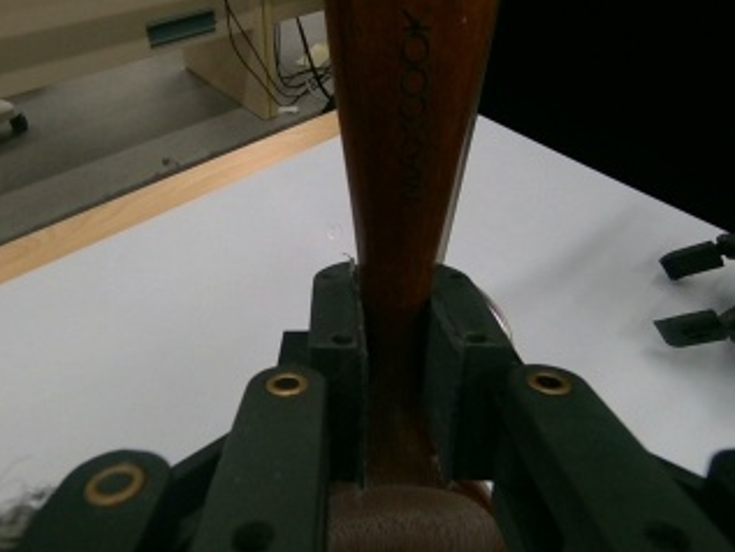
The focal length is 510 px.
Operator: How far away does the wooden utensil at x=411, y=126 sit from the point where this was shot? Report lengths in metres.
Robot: 0.068
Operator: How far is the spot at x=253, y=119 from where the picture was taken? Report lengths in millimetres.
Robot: 1847
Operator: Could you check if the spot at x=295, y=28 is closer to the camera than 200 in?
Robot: yes
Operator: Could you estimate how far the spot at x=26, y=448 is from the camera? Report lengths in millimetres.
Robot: 307
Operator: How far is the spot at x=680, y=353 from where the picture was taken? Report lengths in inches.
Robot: 15.7
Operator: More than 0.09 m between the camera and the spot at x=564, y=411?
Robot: no
